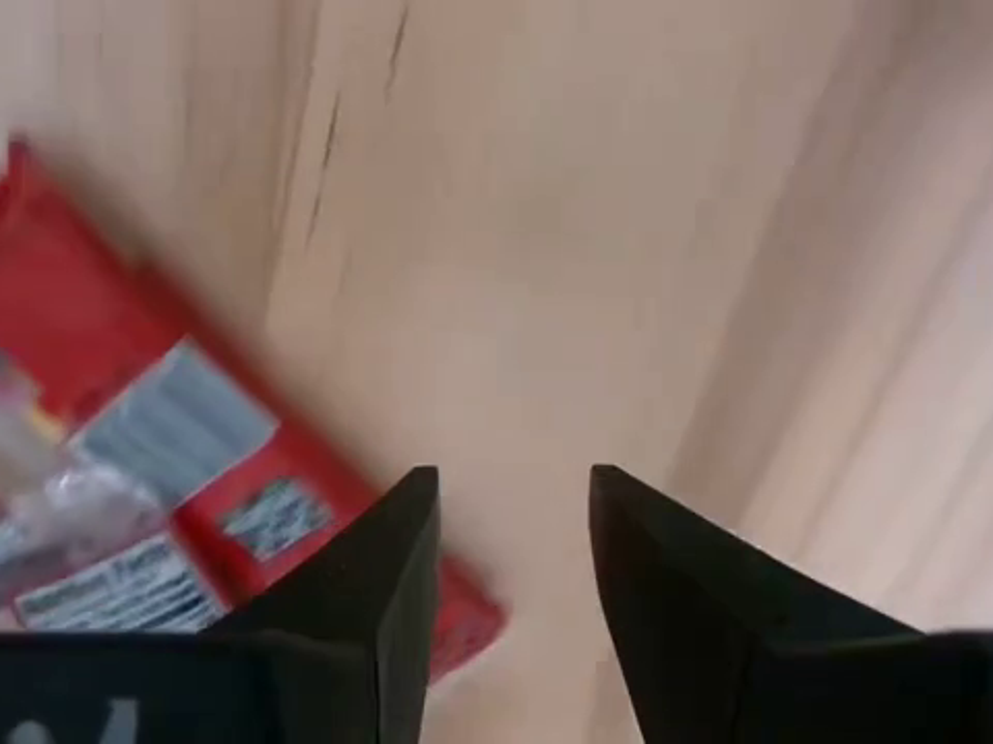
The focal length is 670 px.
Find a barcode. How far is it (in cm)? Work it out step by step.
Position in the image: (181, 426)
Endpoints: (131, 386), (216, 477)
Span in the image = sqrt((216 - 131)**2 + (477 - 386)**2) = 125 px
Actual span ~ 2.8 cm
Depth = focal length * actual span / span in the image = 670 * 2.8 / 125 = 15.0 cm
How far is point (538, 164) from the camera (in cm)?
14.8
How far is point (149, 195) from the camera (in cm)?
14.2
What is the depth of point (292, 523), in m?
0.165
